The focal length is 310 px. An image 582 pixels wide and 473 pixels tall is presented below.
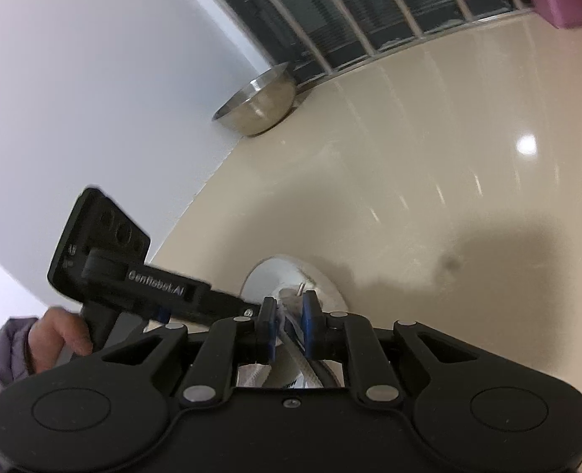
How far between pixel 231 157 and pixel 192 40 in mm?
376

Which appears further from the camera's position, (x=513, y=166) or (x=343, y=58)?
(x=343, y=58)

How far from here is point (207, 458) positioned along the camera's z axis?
42 millimetres

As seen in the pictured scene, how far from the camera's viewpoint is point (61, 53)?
0.470 meters

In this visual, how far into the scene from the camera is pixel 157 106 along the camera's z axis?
65.9cm

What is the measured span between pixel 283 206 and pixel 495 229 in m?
0.285

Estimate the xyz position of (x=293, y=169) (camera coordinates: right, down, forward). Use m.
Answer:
(0.004, -0.107, 0.497)

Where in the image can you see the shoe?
(283, 274)

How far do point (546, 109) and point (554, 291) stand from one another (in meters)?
0.223

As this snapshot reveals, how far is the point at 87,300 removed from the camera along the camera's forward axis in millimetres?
205

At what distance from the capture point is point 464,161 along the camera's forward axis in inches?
10.86

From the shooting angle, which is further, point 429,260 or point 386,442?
point 429,260

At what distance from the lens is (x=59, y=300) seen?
0.485 m

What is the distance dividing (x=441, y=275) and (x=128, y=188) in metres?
0.618

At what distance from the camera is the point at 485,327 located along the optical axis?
0.167 meters

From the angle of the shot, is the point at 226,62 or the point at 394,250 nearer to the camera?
the point at 394,250

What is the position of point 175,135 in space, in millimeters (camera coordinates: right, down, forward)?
(-276, -242, 693)

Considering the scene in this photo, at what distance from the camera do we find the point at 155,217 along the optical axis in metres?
0.649
